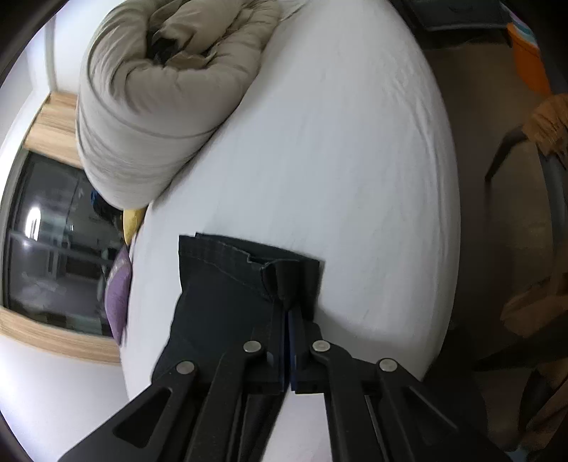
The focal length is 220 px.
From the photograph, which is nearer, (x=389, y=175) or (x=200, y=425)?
(x=200, y=425)

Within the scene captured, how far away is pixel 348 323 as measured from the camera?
106 millimetres

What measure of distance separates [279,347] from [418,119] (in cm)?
14.5

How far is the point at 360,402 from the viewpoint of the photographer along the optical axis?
49 millimetres

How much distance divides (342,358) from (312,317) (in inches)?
2.02

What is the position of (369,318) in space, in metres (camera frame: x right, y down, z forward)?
(0.042, 0.036, 0.099)

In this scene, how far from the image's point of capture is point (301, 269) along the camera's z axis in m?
0.124

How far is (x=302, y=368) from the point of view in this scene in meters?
0.073

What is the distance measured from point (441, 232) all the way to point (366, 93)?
11.5cm

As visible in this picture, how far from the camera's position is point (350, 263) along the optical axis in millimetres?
114

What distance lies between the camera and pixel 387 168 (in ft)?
0.358

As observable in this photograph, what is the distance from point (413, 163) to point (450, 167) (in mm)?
22

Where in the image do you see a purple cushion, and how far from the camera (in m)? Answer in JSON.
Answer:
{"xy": [119, 295], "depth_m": 0.746}

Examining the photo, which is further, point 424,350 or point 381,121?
point 381,121

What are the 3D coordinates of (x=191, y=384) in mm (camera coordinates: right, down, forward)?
(-31, 46, 58)

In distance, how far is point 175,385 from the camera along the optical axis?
0.055 meters

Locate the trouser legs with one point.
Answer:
(227, 284)

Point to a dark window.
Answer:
(53,249)

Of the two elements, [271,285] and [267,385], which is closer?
[267,385]

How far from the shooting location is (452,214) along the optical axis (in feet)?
0.275
